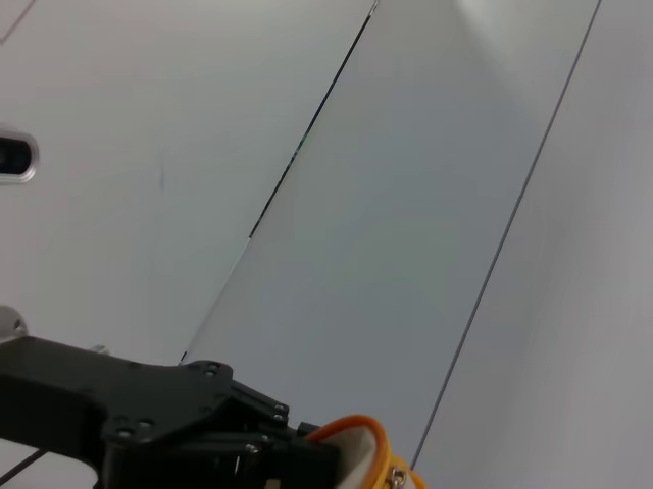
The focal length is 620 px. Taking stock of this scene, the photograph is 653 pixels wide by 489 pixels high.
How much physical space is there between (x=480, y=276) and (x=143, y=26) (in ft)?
1.858

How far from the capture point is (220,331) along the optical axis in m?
0.901

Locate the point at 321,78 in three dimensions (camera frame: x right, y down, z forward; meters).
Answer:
(-0.018, -0.266, 0.984)

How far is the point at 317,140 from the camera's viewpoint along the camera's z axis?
3.093 ft

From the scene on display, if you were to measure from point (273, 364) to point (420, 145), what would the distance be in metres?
0.387

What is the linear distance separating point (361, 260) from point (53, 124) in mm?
436

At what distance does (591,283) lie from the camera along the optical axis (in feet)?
2.695

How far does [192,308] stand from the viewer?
3.003 feet

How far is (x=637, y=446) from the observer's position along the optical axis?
0.735 m

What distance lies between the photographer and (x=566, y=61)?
95.0 centimetres

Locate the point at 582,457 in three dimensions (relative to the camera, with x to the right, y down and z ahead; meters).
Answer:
(0.298, 0.255, 0.749)

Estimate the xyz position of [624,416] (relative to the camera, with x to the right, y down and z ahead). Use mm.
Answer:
(350, 205, 750)

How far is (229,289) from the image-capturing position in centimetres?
92.5

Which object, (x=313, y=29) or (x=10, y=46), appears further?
(x=313, y=29)

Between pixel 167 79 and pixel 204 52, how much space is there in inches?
2.74

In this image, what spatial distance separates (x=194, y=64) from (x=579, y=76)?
564mm

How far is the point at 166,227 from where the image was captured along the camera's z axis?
879mm

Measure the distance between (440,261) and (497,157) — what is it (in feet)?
0.601

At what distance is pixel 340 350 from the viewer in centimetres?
84.4
